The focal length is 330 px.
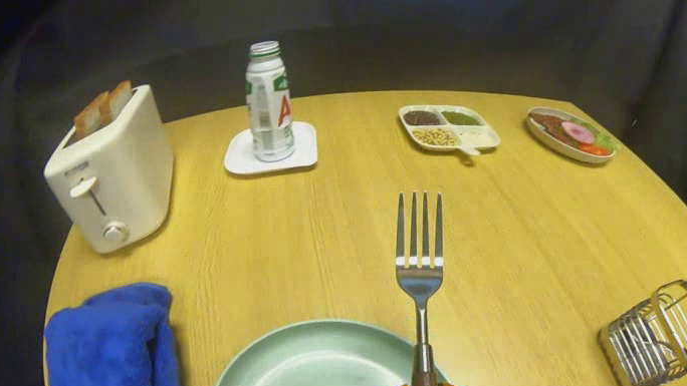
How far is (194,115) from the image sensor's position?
26.44 inches

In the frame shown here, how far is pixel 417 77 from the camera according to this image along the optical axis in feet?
2.37

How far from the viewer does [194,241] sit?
372mm

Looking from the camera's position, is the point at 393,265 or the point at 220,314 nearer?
the point at 220,314

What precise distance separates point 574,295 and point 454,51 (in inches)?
25.63

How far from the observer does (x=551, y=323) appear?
255 millimetres

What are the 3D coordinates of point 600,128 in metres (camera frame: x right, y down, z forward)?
(0.657, -0.247, 0.682)

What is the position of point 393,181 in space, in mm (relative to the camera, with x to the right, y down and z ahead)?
(67, -18, 449)

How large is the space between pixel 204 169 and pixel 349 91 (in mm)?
384

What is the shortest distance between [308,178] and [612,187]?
52.3 cm

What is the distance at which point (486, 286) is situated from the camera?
300 millimetres

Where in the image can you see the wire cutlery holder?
[661,336]

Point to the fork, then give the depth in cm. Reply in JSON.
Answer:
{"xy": [420, 274], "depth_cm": 16.0}

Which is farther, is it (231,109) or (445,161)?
(231,109)

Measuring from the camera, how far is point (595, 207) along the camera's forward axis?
1.346 ft

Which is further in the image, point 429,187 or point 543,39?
point 543,39

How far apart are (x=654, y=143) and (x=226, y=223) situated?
113.1cm

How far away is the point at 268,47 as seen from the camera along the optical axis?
383 millimetres

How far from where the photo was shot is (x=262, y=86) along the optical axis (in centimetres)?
40.8
